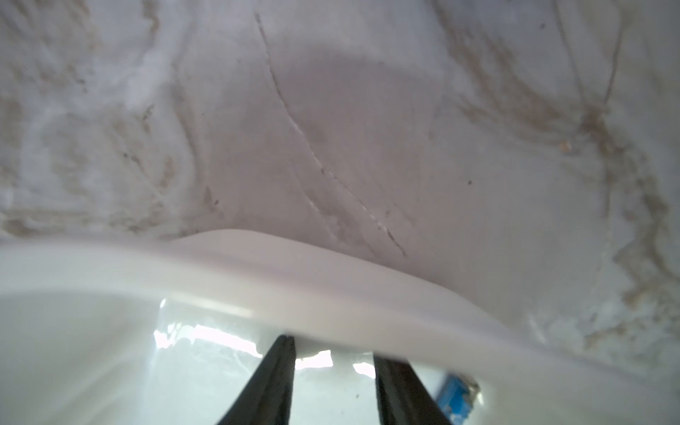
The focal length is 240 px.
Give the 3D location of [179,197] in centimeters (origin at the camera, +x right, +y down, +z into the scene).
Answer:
(-5.9, -0.5, 9.0)

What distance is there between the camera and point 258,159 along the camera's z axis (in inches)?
3.53

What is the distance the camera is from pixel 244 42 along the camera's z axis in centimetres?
8.5

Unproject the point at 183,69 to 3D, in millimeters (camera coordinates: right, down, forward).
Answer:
(-54, -47, 84)

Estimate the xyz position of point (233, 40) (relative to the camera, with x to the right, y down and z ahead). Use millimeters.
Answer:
(-36, -56, 84)

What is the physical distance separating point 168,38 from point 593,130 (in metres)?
0.166

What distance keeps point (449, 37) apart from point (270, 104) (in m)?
0.070

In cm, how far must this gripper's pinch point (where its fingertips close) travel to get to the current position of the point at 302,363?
1.7

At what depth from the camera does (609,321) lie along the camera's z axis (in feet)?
0.355

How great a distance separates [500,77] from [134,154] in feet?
0.460

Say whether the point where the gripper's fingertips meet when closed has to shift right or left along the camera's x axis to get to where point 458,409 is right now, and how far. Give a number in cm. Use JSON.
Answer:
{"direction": "right", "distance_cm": 5.2}

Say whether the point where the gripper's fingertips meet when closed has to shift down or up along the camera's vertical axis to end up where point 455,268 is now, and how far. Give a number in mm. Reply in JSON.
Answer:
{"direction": "up", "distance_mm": 28}

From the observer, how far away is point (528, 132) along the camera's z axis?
0.095m

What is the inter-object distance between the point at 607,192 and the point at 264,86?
0.146 m

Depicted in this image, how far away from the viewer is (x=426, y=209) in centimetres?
9.6

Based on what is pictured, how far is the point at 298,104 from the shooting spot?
0.289 ft

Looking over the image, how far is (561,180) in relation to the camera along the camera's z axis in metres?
0.098

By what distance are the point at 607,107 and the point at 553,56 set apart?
0.031 m

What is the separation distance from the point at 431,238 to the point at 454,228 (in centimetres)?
1.0

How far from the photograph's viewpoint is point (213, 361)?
0.315 ft

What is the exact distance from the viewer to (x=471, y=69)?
0.297 ft

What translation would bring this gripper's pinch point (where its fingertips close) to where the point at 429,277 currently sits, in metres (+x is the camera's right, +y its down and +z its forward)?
(0.039, -0.025, 0.004)
